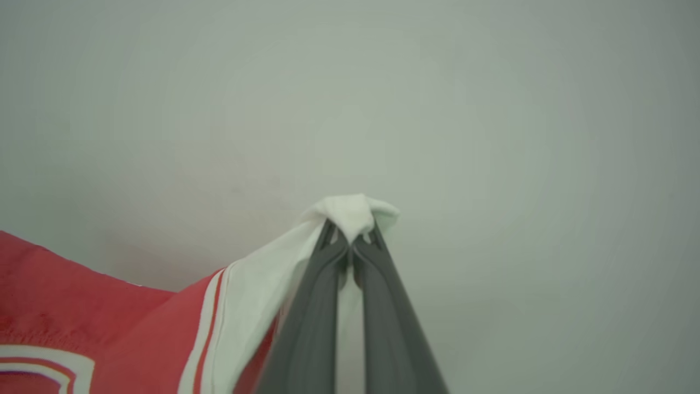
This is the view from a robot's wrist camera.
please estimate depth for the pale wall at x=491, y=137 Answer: 21.9 cm
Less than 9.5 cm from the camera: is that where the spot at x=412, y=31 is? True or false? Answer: false
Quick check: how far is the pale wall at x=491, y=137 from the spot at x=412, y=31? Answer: 10.8 cm
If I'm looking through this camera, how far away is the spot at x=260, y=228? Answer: 28.8 cm
